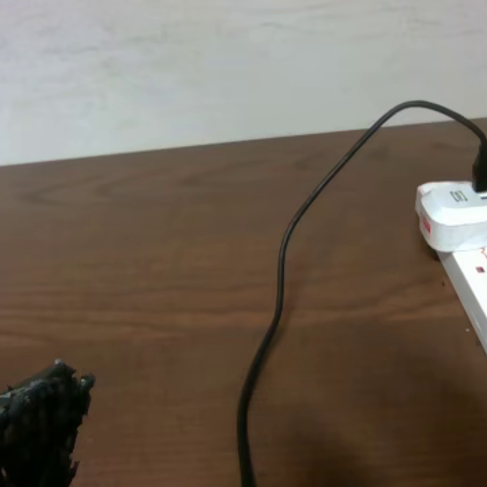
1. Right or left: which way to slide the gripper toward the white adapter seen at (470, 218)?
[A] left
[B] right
B
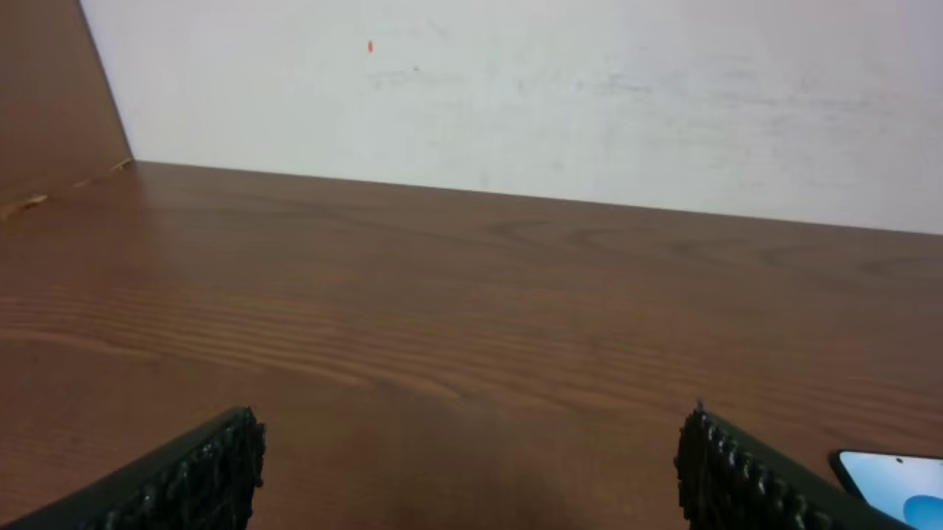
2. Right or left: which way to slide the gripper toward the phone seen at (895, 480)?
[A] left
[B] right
B
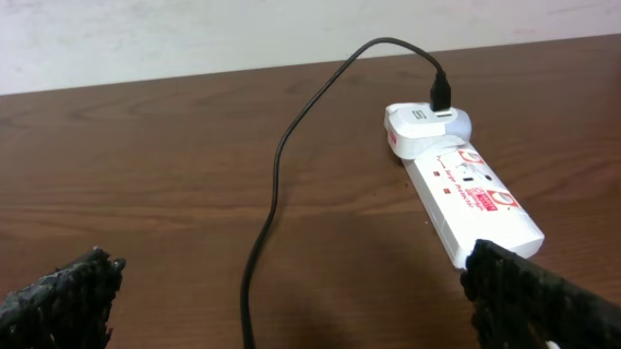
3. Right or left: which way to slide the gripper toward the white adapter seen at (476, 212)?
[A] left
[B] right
B
